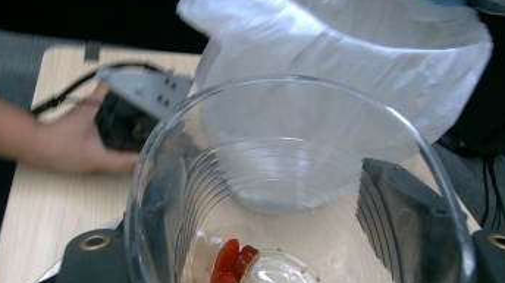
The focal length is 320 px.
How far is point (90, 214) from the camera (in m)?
0.34
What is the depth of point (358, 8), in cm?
36.3
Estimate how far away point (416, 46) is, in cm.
32.1
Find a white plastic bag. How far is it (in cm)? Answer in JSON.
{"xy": [307, 30], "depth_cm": 21.1}
